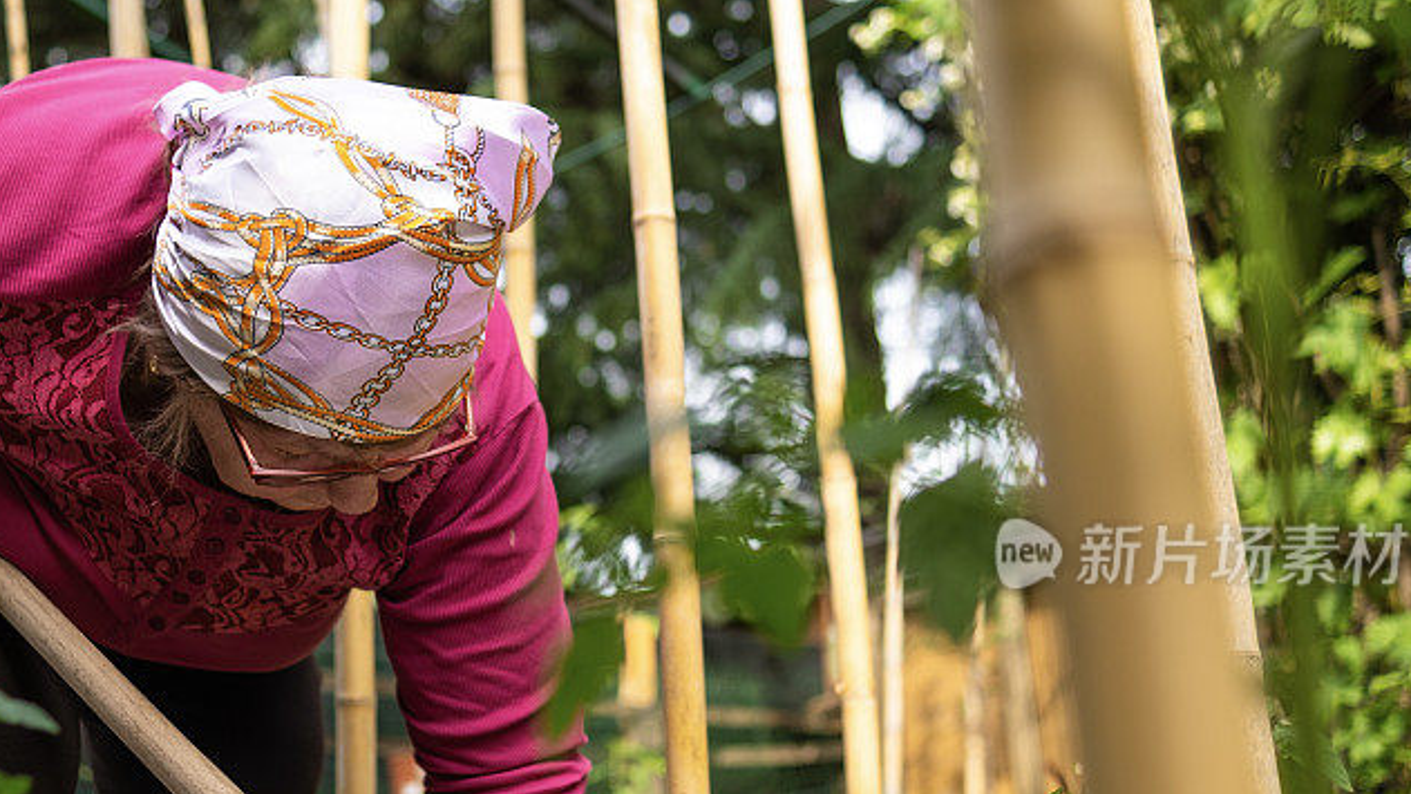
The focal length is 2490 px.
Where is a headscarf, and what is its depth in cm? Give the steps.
Position in the image: (338, 247)
Opposite edges: (173, 341), (553, 126)
Size in pixels = √((553 - 173)² + (341 - 126)²) = 437 px
True size ≈ 22.7 cm
Depth = focal length · true size / size in pixels = 2490 · 22.7 / 437 = 129.3 cm
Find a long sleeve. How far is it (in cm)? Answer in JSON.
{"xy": [493, 676], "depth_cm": 151.5}
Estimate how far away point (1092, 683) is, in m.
0.771
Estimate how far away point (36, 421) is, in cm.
143.2
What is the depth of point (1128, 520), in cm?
76.8
